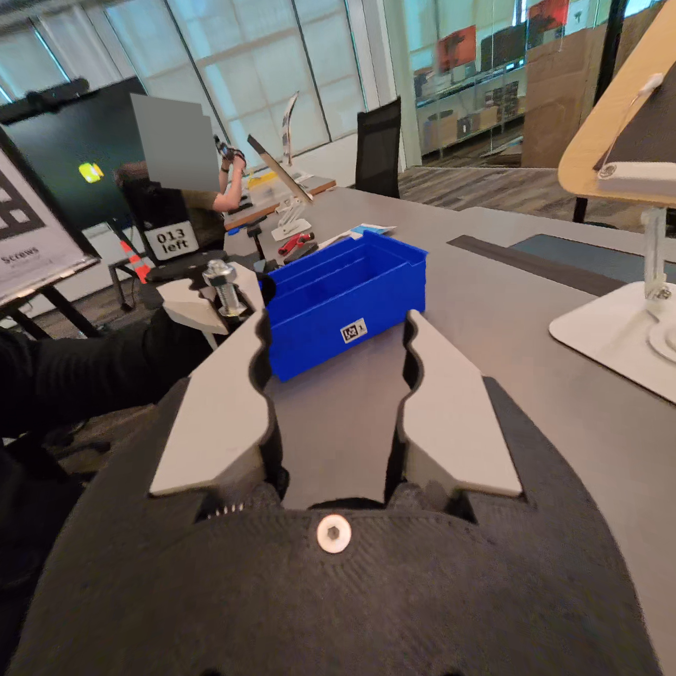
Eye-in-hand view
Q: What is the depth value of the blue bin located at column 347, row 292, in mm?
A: 390 millimetres
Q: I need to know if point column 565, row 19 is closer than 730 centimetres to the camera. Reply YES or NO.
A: YES
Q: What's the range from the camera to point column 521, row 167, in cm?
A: 311 centimetres
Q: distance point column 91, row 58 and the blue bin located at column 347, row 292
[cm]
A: 522 centimetres
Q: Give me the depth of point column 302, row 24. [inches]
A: 153 inches
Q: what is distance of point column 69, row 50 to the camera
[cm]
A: 323 centimetres
